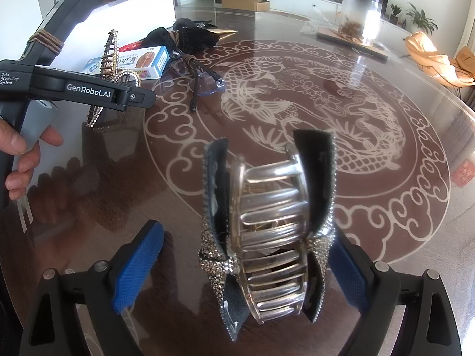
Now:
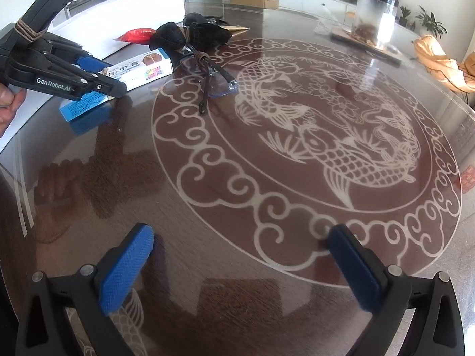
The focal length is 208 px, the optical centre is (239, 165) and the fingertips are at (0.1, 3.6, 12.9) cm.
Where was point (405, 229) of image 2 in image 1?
[390, 214]
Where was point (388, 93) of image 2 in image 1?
[373, 87]
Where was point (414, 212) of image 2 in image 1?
[399, 197]
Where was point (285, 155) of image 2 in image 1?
[267, 146]
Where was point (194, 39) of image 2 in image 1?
[183, 43]
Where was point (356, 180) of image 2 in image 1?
[337, 167]
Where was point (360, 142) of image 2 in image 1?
[342, 133]
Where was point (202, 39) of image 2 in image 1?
[191, 43]
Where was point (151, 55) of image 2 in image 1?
[141, 59]
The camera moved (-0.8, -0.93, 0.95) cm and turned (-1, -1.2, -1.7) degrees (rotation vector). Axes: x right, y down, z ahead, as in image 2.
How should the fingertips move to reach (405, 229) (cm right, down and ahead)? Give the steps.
In image 1: (390, 214)
Lens distortion: too large to triangulate
Depth ~ 11.1 cm
Right of the camera ~ 12.1 cm
Down from the camera ~ 4.7 cm
From the fingertips = (right, down, depth) - fingertips = (12.1, 4.7, 11.1) - (0.1, 3.6, 12.9) = (12.0, 1.1, -1.8) cm
Between the fingers? no
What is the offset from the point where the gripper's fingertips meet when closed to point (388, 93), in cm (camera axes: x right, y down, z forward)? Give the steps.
In image 1: (373, 87)
Lens distortion: too large to triangulate
Depth ~ 21.5 cm
Right of the camera ~ 20.0 cm
Down from the camera ~ -9.8 cm
From the fingertips = (right, down, depth) - fingertips = (20.0, -9.8, 21.5) - (0.1, 3.6, 12.9) = (19.9, -13.4, 8.6) cm
Between the fingers? no
